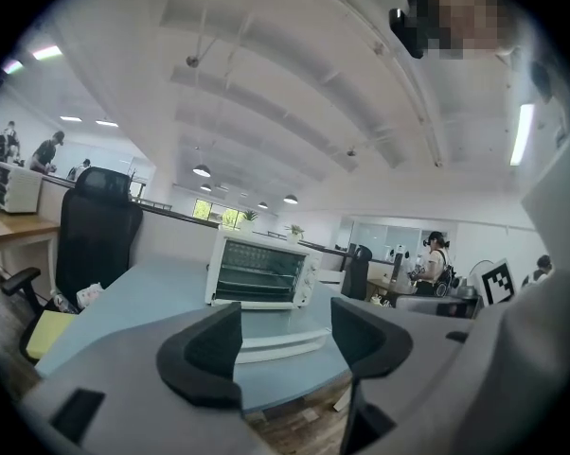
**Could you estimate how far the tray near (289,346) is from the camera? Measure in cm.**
30.9

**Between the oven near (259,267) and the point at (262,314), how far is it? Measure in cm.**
28.8

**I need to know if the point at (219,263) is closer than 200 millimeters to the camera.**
No.

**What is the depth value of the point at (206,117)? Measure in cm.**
285.0

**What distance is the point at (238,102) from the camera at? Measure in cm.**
249.0

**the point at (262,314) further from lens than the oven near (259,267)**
No.

